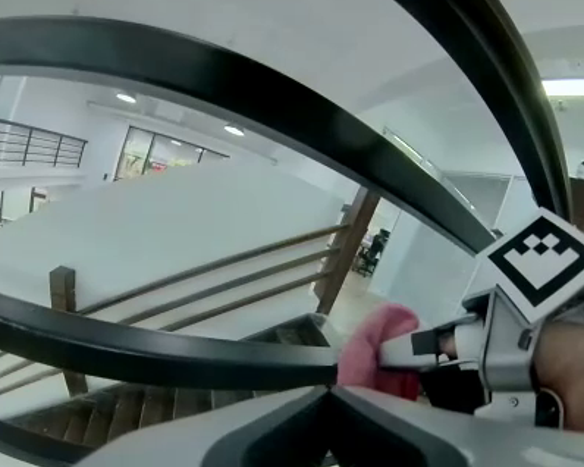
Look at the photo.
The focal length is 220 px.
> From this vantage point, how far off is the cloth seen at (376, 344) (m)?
0.18
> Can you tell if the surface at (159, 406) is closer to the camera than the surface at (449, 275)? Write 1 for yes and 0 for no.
1
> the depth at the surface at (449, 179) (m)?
2.77
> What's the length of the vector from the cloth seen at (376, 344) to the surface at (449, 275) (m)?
2.88
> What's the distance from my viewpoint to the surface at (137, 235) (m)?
1.30
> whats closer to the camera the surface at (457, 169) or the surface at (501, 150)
surface at (501, 150)
